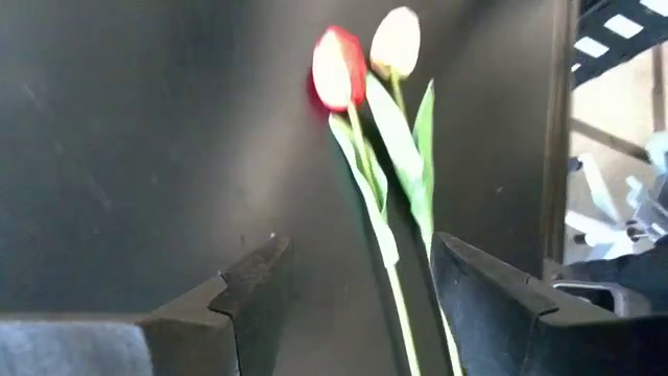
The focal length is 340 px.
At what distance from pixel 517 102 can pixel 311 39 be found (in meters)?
0.172

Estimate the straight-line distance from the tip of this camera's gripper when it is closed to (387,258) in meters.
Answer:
0.104

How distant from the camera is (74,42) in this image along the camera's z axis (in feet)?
0.610

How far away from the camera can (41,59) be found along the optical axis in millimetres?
179

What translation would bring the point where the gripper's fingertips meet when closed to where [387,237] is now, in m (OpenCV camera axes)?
(0.022, 0.010, 0.100)

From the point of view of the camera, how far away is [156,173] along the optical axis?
0.183 m

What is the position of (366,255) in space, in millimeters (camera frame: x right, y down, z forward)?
(19, 39, 207)

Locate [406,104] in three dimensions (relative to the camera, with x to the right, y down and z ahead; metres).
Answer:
(0.050, -0.061, 0.240)

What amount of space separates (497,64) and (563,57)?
0.256ft

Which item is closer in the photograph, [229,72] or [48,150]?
[48,150]

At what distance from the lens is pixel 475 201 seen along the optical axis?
0.783 feet

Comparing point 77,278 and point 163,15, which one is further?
point 163,15

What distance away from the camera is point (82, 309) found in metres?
0.160

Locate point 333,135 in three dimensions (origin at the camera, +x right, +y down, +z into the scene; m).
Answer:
(-0.002, -0.036, 0.218)

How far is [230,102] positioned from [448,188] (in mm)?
154

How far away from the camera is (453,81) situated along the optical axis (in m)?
0.258

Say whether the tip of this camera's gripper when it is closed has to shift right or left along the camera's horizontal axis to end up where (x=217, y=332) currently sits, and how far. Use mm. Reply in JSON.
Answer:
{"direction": "left", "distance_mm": 28}

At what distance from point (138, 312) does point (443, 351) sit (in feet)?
0.568

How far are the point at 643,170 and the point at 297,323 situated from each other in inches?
73.41

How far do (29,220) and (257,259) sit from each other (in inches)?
6.00

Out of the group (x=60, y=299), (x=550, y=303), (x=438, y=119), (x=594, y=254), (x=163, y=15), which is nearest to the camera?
(x=550, y=303)

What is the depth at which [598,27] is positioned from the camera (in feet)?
1.479

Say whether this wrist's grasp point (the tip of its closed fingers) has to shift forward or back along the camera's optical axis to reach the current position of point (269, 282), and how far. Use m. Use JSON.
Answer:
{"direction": "back", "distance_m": 0.033}

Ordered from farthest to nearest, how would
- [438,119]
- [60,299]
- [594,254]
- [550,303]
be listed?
[594,254], [438,119], [60,299], [550,303]

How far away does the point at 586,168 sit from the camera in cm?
126.4

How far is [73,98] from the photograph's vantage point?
179 mm

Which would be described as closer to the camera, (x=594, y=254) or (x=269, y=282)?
(x=269, y=282)
